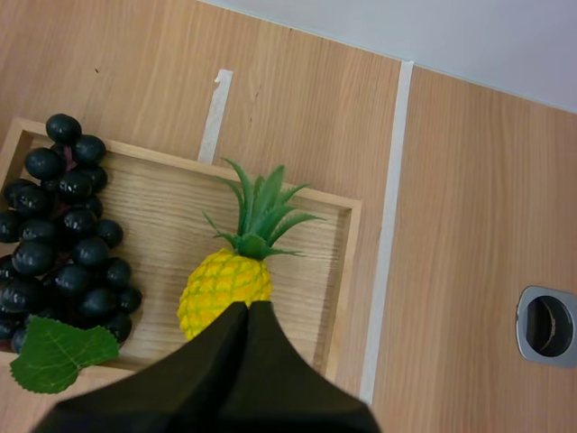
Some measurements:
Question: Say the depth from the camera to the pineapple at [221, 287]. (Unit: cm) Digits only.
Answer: 21.2

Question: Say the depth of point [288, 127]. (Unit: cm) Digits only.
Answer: 30.6

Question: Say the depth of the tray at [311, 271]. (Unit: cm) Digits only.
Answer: 28.3

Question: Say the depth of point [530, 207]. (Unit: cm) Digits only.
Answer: 34.1

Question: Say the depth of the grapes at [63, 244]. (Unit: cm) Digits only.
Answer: 22.0

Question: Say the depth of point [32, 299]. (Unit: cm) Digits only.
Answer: 19.6

